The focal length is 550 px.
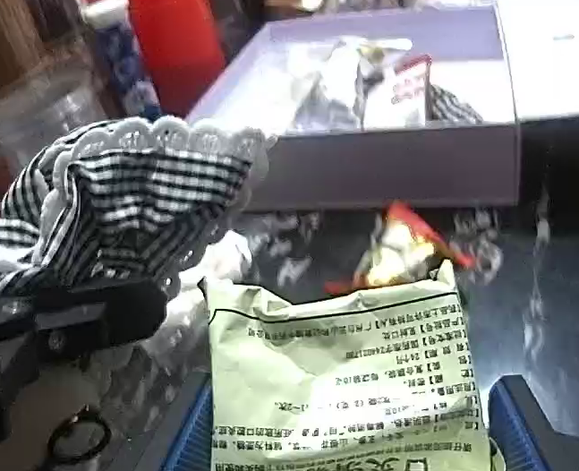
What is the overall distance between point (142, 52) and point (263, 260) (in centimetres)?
20.8

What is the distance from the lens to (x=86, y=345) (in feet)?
0.45

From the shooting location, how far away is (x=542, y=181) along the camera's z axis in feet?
1.08

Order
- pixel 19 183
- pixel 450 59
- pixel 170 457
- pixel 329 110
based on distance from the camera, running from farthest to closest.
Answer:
1. pixel 450 59
2. pixel 329 110
3. pixel 19 183
4. pixel 170 457

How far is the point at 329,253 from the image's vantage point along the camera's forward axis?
326mm

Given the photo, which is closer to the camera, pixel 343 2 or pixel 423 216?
pixel 423 216

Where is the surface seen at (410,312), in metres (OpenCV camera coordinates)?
(0.026, 0.017, 0.117)

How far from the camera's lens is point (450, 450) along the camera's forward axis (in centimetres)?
10.4

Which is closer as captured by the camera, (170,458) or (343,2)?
(170,458)

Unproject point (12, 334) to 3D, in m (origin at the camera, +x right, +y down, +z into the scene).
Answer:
(-0.066, 0.023, 0.117)

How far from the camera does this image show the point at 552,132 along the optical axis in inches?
14.52

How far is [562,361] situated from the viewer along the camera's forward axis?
0.23 m

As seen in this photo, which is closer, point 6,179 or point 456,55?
point 6,179

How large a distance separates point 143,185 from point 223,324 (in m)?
0.06

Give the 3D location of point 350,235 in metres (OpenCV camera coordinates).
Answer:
(0.037, 0.000, 0.333)

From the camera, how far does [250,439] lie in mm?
108

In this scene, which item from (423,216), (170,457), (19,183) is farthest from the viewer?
(423,216)

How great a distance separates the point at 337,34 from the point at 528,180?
0.25 m

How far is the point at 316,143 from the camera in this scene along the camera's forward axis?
12.91 inches

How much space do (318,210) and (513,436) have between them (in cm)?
27.1

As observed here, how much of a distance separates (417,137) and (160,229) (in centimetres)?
19.1

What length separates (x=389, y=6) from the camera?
19.89 inches

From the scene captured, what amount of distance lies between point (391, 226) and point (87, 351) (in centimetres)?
17.9
